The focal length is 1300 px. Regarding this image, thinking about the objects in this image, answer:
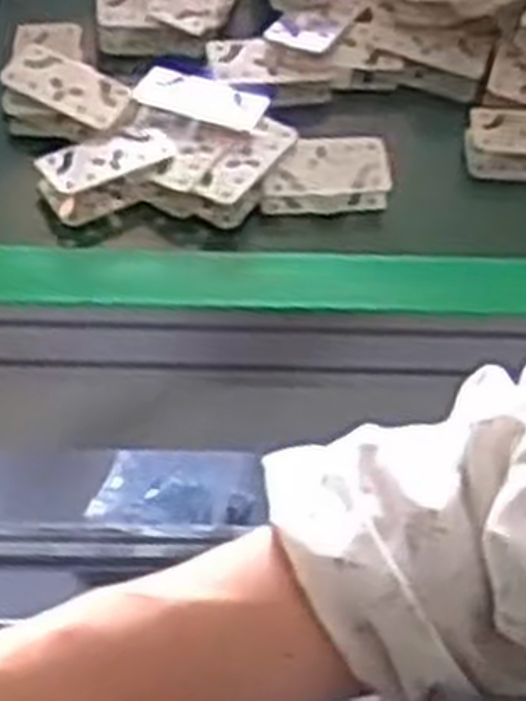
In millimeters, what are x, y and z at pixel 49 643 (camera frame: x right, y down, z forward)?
(-60, 81, 355)

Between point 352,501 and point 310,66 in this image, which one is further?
point 310,66

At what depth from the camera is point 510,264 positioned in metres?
0.811

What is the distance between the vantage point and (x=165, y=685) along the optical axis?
0.375m

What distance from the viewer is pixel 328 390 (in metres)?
0.854

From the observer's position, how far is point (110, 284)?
2.545 ft

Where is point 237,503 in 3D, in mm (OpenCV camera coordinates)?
(-31, 188, 1597)

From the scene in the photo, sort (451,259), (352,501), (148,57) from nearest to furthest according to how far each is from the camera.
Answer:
(352,501) → (451,259) → (148,57)

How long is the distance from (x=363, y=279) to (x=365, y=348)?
0.053 meters

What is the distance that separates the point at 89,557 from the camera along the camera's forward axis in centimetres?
146.4

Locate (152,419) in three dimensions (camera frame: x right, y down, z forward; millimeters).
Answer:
(-75, 47, 886)

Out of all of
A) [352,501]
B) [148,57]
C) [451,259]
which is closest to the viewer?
[352,501]

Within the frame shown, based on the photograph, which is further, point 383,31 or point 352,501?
point 383,31

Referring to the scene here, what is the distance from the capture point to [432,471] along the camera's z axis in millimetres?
464

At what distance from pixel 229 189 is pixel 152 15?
0.501ft

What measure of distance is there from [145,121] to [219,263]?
0.108 m

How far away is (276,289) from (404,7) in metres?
0.238

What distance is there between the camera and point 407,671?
39.4cm

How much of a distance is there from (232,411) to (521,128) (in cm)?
25.6

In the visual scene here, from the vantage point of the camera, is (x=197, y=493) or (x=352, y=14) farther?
(x=197, y=493)

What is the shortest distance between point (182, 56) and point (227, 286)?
7.49 inches

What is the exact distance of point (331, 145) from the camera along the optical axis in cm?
83.1

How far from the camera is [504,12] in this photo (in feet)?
2.929
